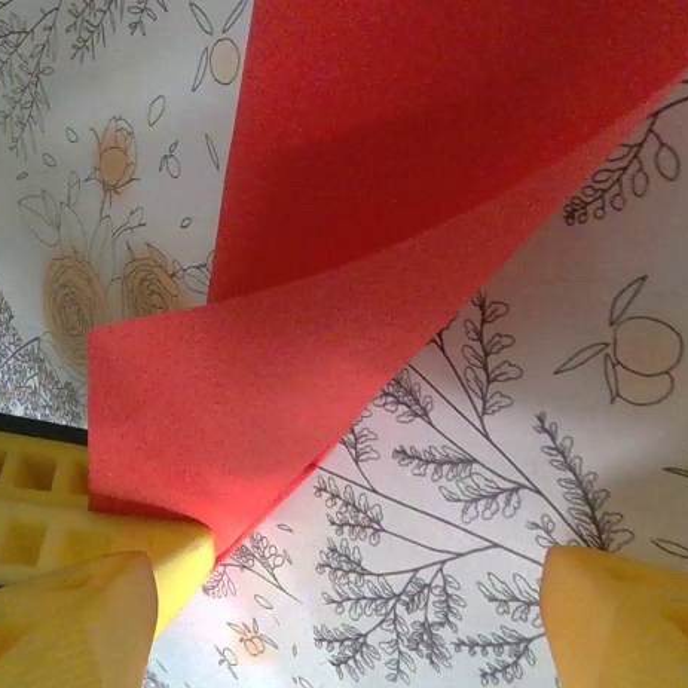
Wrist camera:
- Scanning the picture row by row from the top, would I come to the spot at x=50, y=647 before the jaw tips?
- no
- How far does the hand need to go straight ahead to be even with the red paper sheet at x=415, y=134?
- around 2.9 cm
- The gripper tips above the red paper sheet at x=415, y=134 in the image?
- no
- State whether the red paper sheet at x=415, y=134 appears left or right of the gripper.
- right
